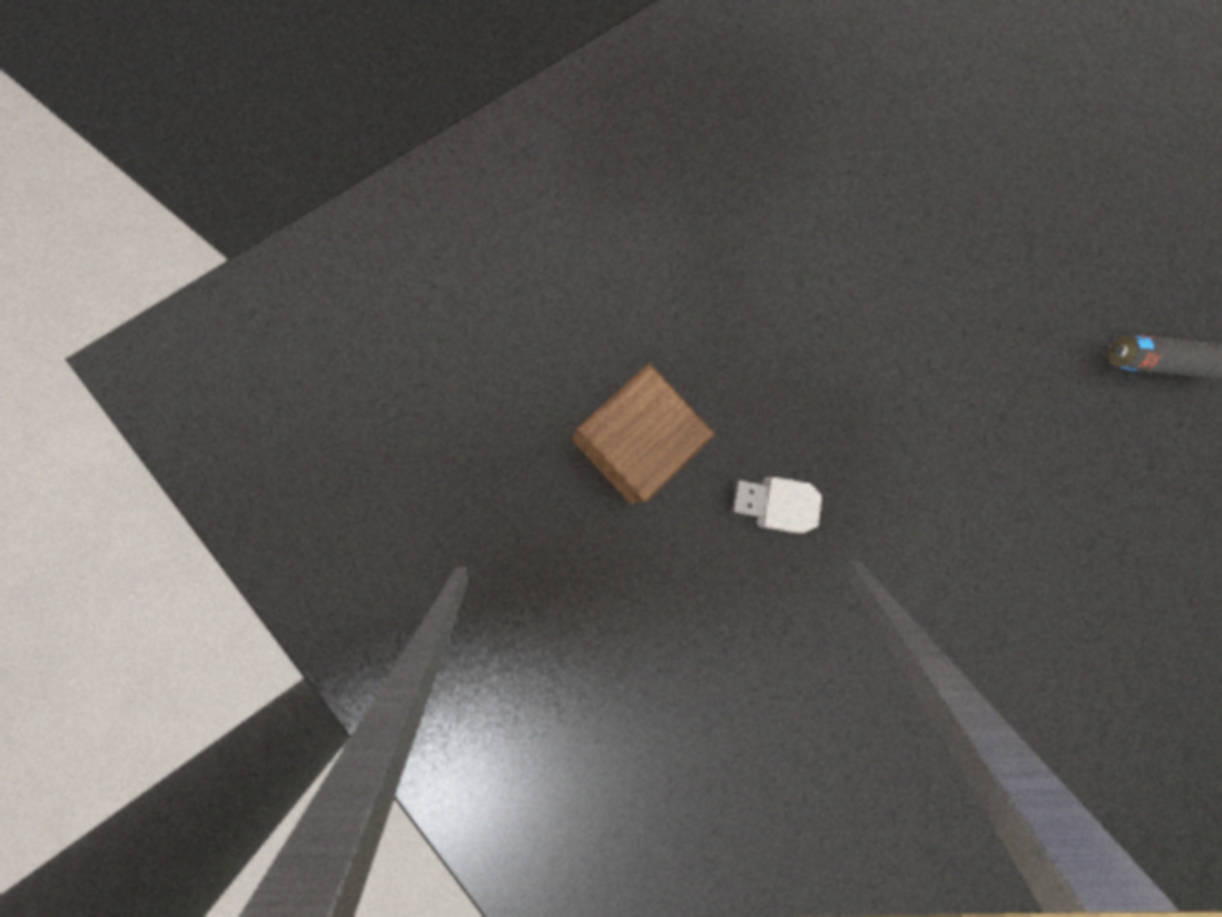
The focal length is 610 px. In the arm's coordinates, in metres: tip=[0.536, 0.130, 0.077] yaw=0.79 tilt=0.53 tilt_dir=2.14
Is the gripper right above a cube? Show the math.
Cube: pixel (642, 436)
Going straight down, the gripper lands at: (609, 549)
Error right in the picture ≈ 0.007 m
Error up in the picture ≈ 0.038 m
Picture right, in the arm's axes = (cos(yaw), sin(yaw)) = (cos(0.79), sin(0.79)) = (0.704, 0.710)
Picture up, in the arm's axes = (-sin(yaw), cos(yaw)) = (-0.710, 0.704)
Move = error right × picture right + error up × picture up = 0.007 × (0.704, 0.710) + 0.038 × (-0.710, 0.704) = (-0.022, 0.032) m
New position = tip + move = (0.536, 0.130) + (-0.022, 0.032) = (0.514, 0.162) m
Length of the move = √((-0.022)² + 0.032²) = 0.039 m
Lined up (within 0.02 m)? 0.039 ≥ 0.02, so no
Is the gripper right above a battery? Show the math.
Battery: pixel (1165, 356)
Going straight down, the gripper lands at: (609, 549)
Error right in the picture ≈ 0.231 m
Error up in the picture ≈ 0.075 m
Picture right, in the arm's axes = (cos(yaw), sin(yaw)) = (cos(0.79), sin(0.79)) = (0.704, 0.710)
Picture up, in the arm's axes = (-sin(yaw), cos(yaw)) = (-0.710, 0.704)
Move = error right × picture right + error up × picture up = 0.231 × (0.704, 0.710) + 0.075 × (-0.710, 0.704) = (0.109, 0.217) m
New position = tip + move = (0.536, 0.130) + (0.109, 0.217) = (0.645, 0.347) m
Length of the move = √(0.109² + 0.217²) = 0.243 m
Lined up (within 0.02 m)? 0.243 ≥ 0.02, so no
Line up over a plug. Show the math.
Plug: pixel (778, 503)
Going straight down, the gripper lands at: (609, 549)
Error right in the picture ≈ 0.063 m
Error up in the picture ≈ 0.016 m
Picture right, in the arm's axes = (cos(yaw), sin(yaw)) = (cos(0.79), sin(0.79)) = (0.704, 0.710)
Picture up, in the arm's axes = (-sin(yaw), cos(yaw)) = (-0.710, 0.704)
Move = error right × picture right + error up × picture up = 0.063 × (0.704, 0.710) + 0.016 × (-0.710, 0.704) = (0.033, 0.056) m
New position = tip + move = (0.536, 0.130) + (0.033, 0.056) = (0.569, 0.186) m
Length of the move = √(0.033² + 0.056²) = 0.065 m
Already lined up (within 0.02 m)? 0.065 ≥ 0.02, so no
